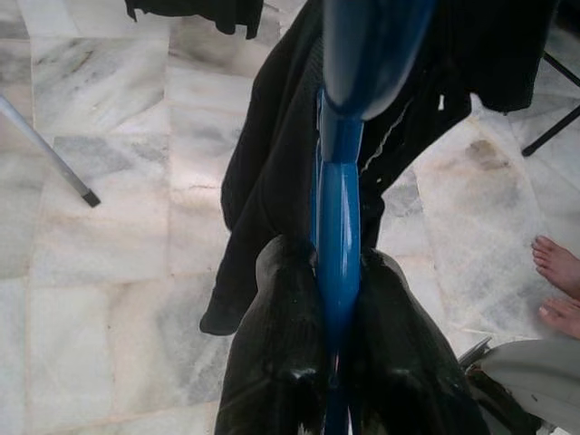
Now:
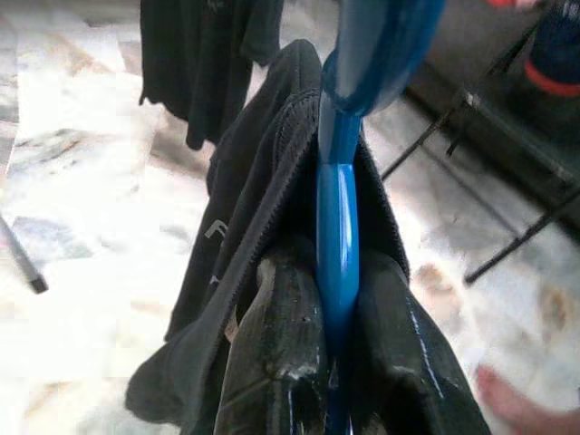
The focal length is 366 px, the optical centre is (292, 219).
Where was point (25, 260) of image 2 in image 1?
[73, 177]
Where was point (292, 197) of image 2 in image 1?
moved
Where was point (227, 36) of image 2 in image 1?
out of view
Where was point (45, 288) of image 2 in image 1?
[98, 201]
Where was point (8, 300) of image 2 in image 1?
[68, 215]
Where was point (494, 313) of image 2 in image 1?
[556, 183]
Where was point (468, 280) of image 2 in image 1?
[526, 152]
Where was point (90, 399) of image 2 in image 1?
[159, 294]
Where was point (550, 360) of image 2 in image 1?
out of view
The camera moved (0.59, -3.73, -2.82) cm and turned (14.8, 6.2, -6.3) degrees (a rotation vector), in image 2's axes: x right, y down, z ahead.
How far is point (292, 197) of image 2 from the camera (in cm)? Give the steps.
Match in image 1: it moved, so can't triangulate
Estimated depth ≈ 9.0 cm
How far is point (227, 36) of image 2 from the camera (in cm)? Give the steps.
Match in image 1: out of view, so can't triangulate
Estimated depth ≈ 72.4 cm
